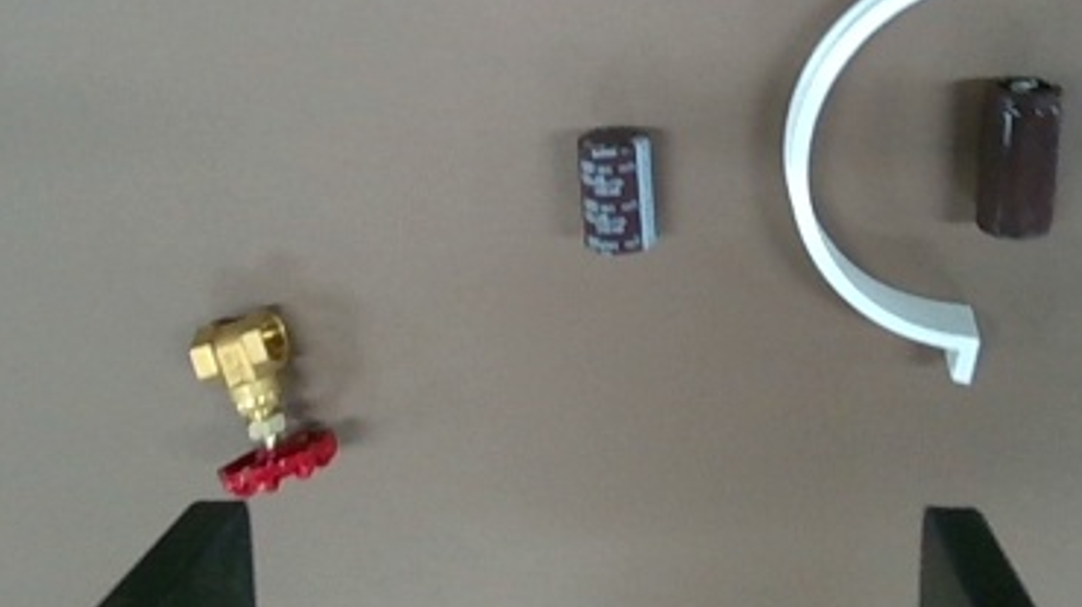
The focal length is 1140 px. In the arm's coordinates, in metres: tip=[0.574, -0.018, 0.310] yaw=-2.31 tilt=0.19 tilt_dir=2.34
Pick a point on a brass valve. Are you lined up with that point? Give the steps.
Brass valve: pixel (244, 376)
Where the gripper would land: (639, 78)
Offset right in the image: about -0.172 m
Offset up in the image: about -0.124 m
Image right, in the arm's axes = (cos(yaw), sin(yaw)) = (cos(-2.31), sin(-2.31)) = (-0.674, -0.739)
Image up, in the arm's axes = (-sin(yaw), cos(yaw)) = (0.739, -0.674)
Move = offset right * image right + offset up * image up = -0.172 * (-0.674, -0.739) + (-0.124) * (0.739, -0.674) = (0.024, 0.211) m
New position = tip + move = (0.574, -0.018) + (0.024, 0.211) = (0.598, 0.193) m
Length of the move = sqrt(0.024^2 + 0.211^2) = 0.212 m
Lined up (within 0.02 m)? 0.212 >= 0.02, so no
